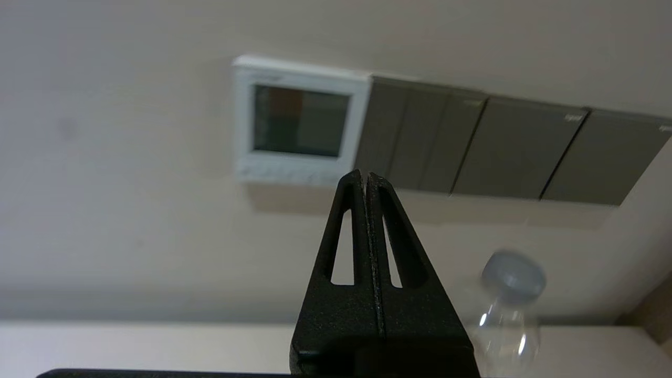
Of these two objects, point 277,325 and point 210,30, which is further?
point 277,325

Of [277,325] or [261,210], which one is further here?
[277,325]

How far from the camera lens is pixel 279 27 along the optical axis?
20.7 cm

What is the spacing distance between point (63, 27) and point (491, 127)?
281 mm

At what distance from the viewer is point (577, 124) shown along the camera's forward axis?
25.4cm

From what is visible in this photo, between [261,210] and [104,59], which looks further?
[261,210]

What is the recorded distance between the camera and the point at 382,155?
25.2 cm

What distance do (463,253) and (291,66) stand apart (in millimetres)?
246

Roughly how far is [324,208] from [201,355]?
186 millimetres

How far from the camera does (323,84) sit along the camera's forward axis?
21.5 cm

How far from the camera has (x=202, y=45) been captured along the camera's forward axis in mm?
209

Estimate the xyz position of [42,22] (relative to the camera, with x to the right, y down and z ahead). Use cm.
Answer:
(-17.0, -9.9, 19.5)

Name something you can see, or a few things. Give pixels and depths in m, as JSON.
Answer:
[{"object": "buttons", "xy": [289, 172], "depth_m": 0.250}, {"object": "panel", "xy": [297, 122], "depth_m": 0.228}]

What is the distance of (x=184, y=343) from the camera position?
32.9cm

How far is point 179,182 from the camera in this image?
0.869 feet

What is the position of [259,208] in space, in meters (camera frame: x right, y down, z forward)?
(-0.065, 0.012, 0.287)

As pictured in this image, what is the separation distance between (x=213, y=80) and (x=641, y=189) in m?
0.37

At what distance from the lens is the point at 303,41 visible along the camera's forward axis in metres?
0.21
